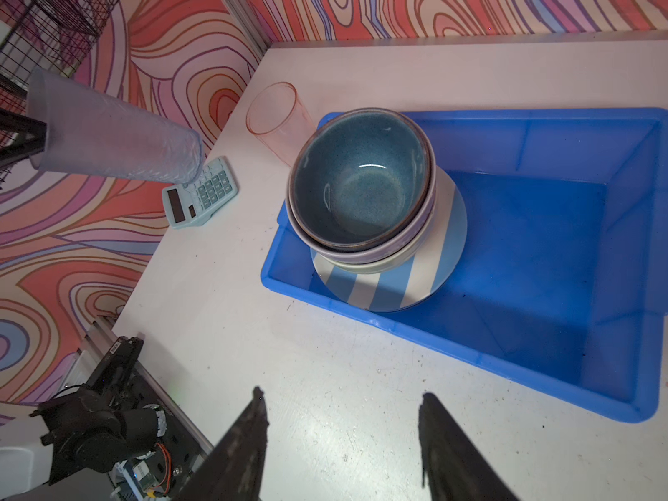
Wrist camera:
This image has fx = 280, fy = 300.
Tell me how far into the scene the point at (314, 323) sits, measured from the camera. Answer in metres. The camera is 0.410 m from the point at (314, 323).
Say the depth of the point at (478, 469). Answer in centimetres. 6.2 cm or so.
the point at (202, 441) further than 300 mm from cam yes
